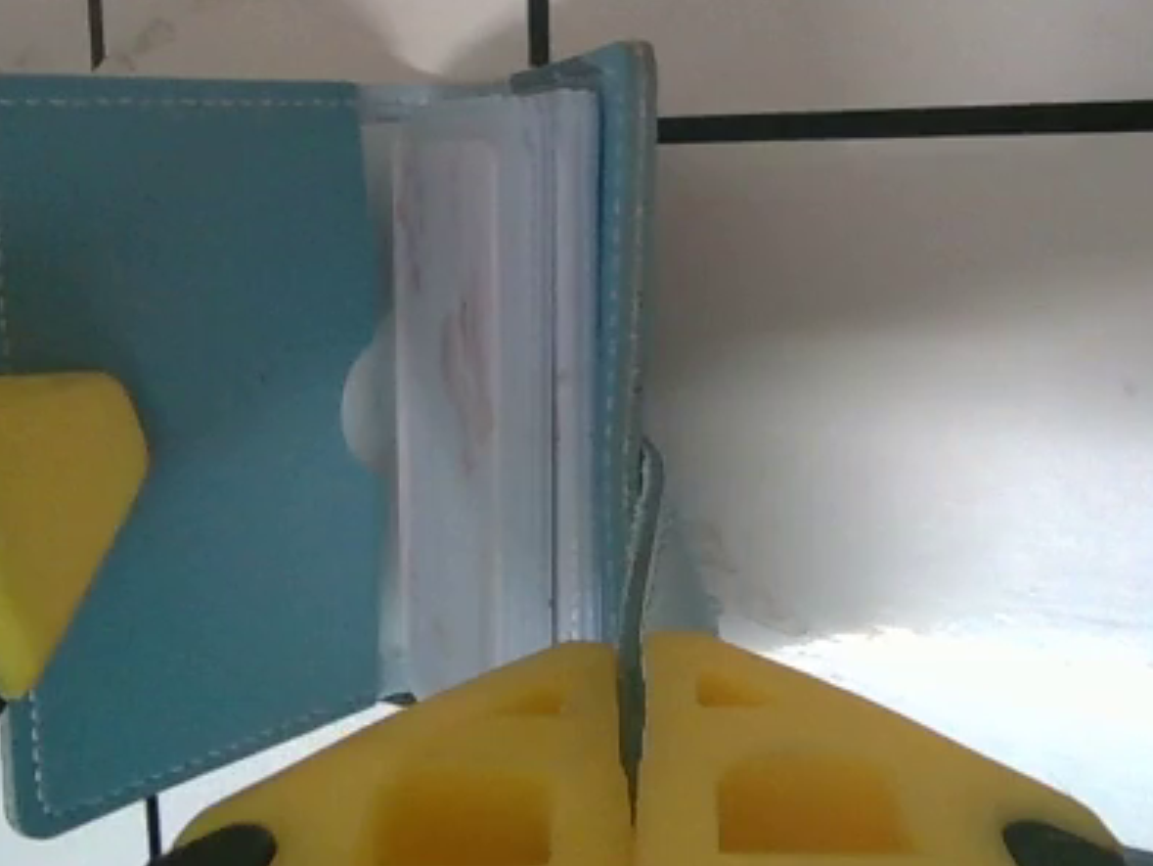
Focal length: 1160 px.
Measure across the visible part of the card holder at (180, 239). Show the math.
Actual span ≈ 9.9 cm
Opposite edges: (306, 85), (338, 715)
Apparent span = √((338 − 306)² + (715 − 85)²) = 631 px
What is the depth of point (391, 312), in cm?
18.3
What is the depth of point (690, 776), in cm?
6.8
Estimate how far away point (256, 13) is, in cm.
20.8
